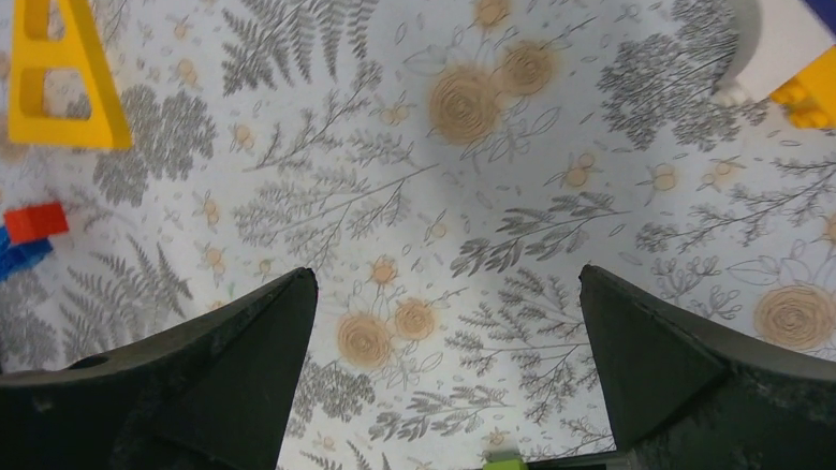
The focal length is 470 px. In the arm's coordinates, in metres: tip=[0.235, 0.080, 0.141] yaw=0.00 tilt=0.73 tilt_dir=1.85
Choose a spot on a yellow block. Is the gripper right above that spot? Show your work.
Yellow block: pixel (829, 94)
Where the gripper would land: (506, 211)
Gap right in the image ~ 0.148 m
Gap up in the image ~ 0.062 m
Image right, in the arm's axes = (cos(yaw), sin(yaw)) = (cos(0.00), sin(0.00)) = (1.000, 0.000)
Image up, in the arm's axes = (-sin(yaw), cos(yaw)) = (0.000, 1.000)
Move = gap right * image right + gap up * image up = 0.148 * (1.000, 0.000) + 0.062 * (0.000, 1.000) = (0.148, 0.062) m
New position = tip + move = (0.235, 0.080) + (0.148, 0.062) = (0.383, 0.142) m
Distance to move = sqrt(0.148**2 + 0.062**2) = 0.160 m
Lined up (within 0.02 m)? 0.160 >= 0.02, so no
